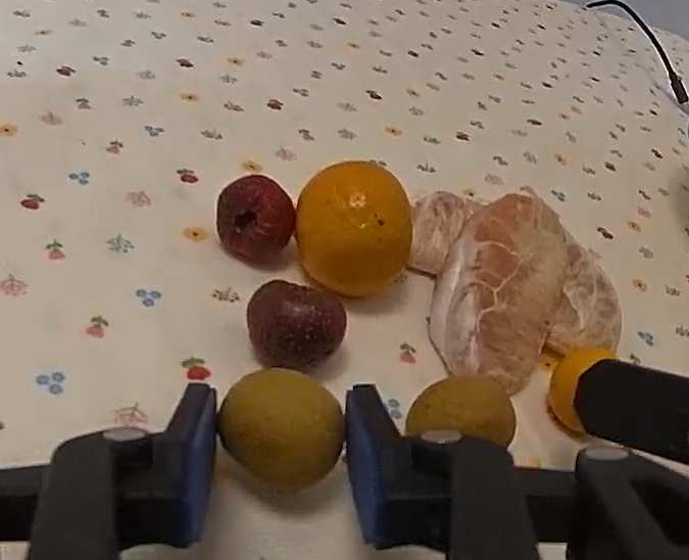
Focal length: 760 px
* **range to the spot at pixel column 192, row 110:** 29.4 centimetres.
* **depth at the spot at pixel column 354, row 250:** 21.8 centimetres.
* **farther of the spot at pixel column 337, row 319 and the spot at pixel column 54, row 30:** The spot at pixel column 54, row 30.
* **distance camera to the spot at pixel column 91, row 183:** 23.9 centimetres.
